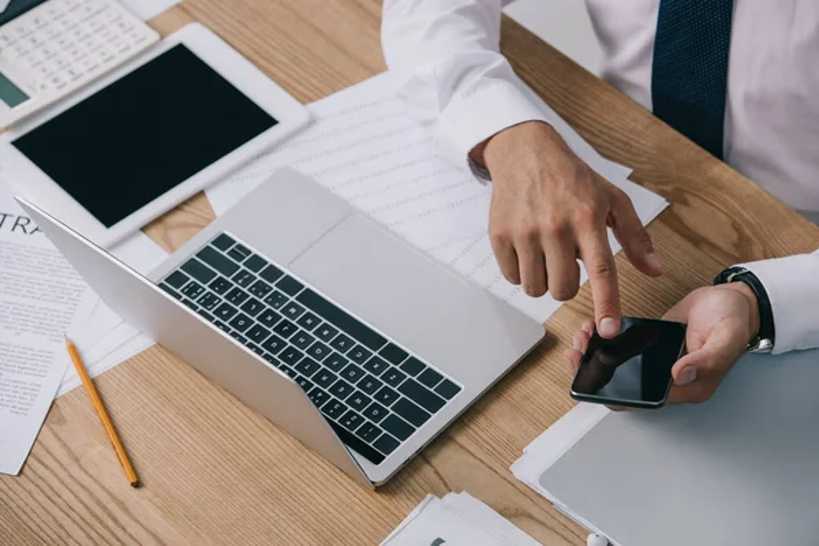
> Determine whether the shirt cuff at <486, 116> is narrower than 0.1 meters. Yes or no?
yes
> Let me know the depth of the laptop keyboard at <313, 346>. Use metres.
roughly 1.121 meters
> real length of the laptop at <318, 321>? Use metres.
roughly 0.353 meters
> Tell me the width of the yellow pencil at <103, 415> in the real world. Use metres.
roughly 0.006 meters
